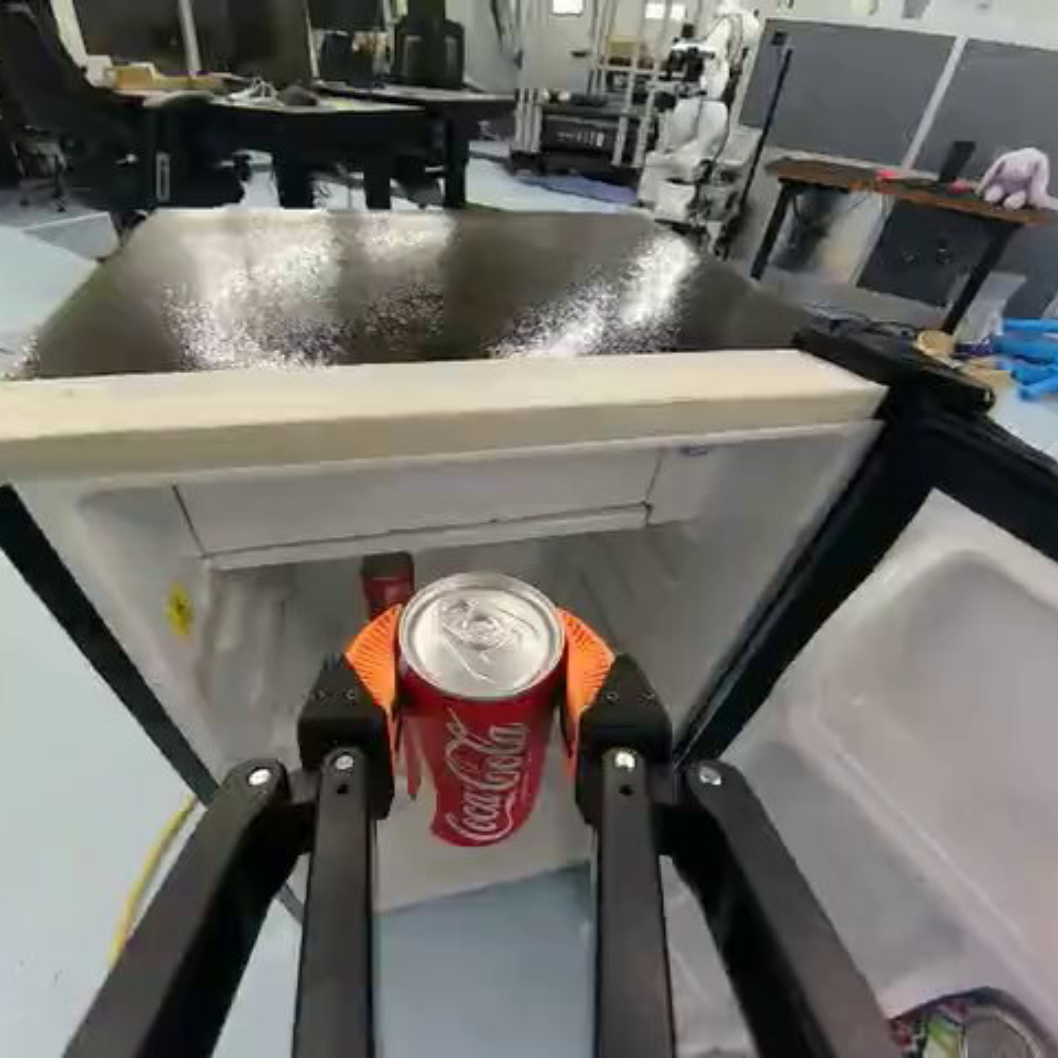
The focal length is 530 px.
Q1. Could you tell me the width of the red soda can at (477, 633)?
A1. Looks like 4.3 cm.

